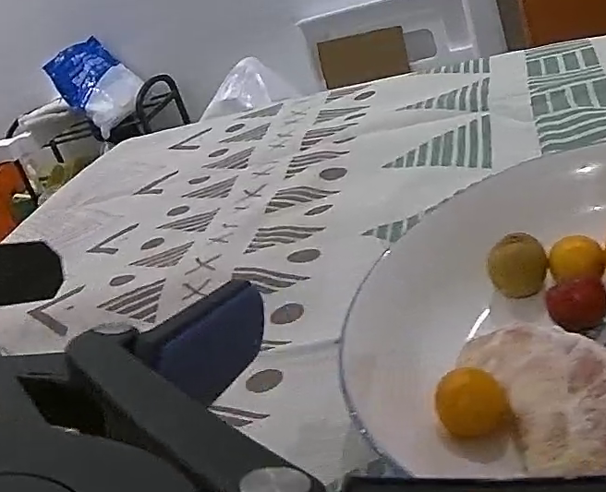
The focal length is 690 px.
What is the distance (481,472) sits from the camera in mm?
211

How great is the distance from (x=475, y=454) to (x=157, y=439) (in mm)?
171

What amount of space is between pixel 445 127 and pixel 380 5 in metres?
1.353

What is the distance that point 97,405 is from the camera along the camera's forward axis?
8.9 centimetres

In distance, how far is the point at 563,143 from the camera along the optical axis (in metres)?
0.379

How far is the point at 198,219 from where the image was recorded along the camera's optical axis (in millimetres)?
478

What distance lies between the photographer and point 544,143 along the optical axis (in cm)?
38.6

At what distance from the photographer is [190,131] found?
2.147 feet

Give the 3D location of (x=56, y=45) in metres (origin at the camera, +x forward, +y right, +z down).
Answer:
(2.112, -0.838, -0.609)

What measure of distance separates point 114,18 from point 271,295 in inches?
73.29

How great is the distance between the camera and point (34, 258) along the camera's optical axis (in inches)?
8.25

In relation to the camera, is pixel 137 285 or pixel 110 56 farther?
pixel 110 56

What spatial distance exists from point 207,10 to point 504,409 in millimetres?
1842

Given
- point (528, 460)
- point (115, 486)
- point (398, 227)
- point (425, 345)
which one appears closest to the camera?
point (115, 486)

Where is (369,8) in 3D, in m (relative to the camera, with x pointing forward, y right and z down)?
(1.704, 0.162, -0.610)

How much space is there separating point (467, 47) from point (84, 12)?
119.2 centimetres

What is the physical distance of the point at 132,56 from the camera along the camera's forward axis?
2046mm

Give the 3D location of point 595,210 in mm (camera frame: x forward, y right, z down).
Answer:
(288, 129, -14)

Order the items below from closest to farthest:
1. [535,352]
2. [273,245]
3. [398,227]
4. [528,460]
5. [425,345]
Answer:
[528,460] → [535,352] → [425,345] → [398,227] → [273,245]

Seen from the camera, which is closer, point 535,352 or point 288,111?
point 535,352

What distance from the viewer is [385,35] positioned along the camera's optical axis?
5.660 ft

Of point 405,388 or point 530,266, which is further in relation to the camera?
point 530,266

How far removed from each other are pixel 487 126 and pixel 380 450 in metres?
0.287
